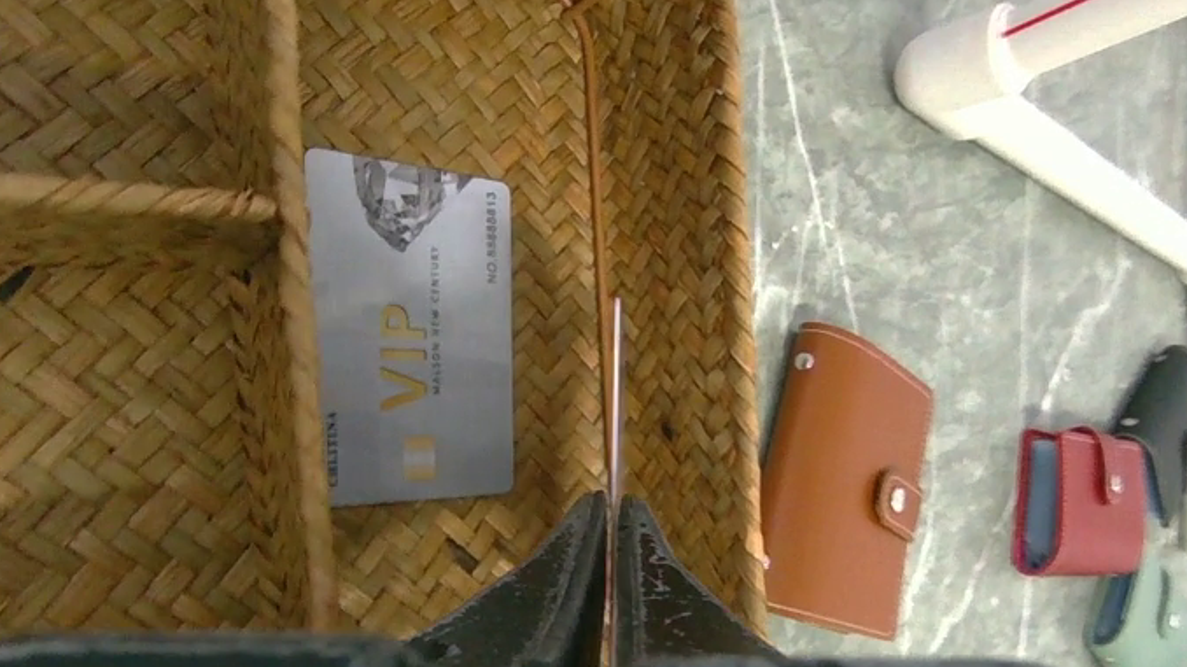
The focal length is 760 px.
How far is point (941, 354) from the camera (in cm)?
34.4
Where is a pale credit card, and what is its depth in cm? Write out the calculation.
Pixel: (412, 224)
Opposite edges: (406, 165), (425, 497)
Size in pixels = sqrt((425 - 406)**2 + (497 - 165)**2) = 333 px
Real size ~ 8.5 cm
Depth = focal length * real size / size in pixels = 760 * 8.5 / 333 = 19.4 cm
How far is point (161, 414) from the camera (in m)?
0.161
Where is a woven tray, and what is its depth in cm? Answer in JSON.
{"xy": [118, 473], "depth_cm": 15.6}
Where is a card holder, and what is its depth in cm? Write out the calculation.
Pixel: (1081, 470)
Opposite edges: (1076, 575), (1088, 427)
Size in pixels = sqrt((1088 - 1076)**2 + (575 - 427)**2) = 148 px
Real size ~ 7.7 cm
Depth = focal length * real size / size in pixels = 760 * 7.7 / 148 = 39.5 cm
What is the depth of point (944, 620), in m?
0.347
